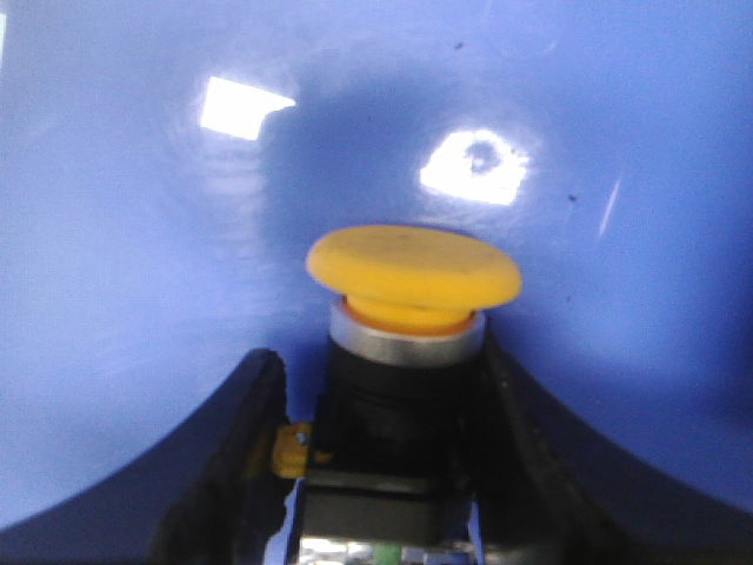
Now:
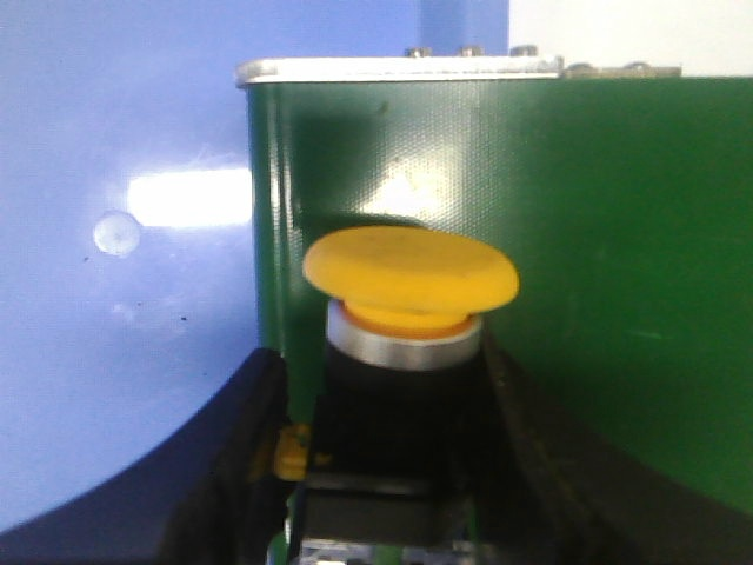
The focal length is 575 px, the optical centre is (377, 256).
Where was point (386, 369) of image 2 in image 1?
moved
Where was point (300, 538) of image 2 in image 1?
on the gripper
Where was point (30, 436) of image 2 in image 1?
[248, 308]
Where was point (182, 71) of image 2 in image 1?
out of view
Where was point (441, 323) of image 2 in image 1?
moved
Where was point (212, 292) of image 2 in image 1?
[614, 159]
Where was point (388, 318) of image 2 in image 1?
moved
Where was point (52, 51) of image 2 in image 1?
out of view
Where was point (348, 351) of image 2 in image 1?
moved
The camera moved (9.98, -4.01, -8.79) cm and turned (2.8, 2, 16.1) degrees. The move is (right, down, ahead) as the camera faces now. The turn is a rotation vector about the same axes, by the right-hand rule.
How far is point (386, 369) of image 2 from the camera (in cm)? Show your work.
Match in image 1: it moved, so can't triangulate
Depth ≈ 10.5 cm
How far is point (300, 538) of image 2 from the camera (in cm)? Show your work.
Match in image 1: it moves with the camera, so can't triangulate
Depth ≈ 10.1 cm
